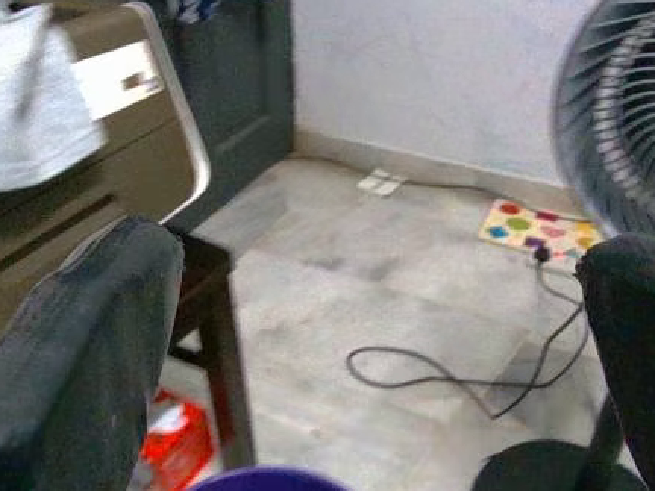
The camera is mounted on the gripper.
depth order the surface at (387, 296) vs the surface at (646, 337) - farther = the surface at (387, 296)
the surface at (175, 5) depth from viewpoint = 118.0 centimetres
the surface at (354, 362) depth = 113.5 centimetres
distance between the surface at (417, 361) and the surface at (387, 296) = 19.2 centimetres
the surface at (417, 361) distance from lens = 113.8 centimetres
